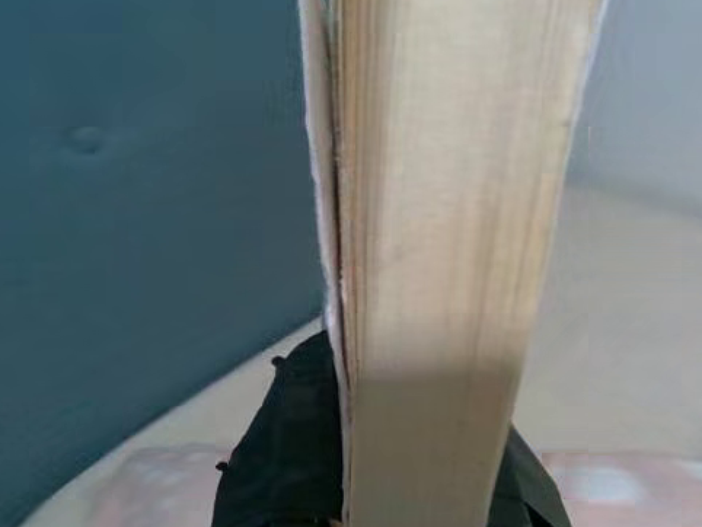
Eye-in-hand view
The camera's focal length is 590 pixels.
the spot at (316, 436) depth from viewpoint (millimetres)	71
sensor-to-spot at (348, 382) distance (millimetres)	62
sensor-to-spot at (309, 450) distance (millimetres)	69
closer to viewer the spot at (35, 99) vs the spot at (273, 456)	spot at (273, 456)
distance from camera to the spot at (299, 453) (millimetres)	69
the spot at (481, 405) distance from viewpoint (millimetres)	61
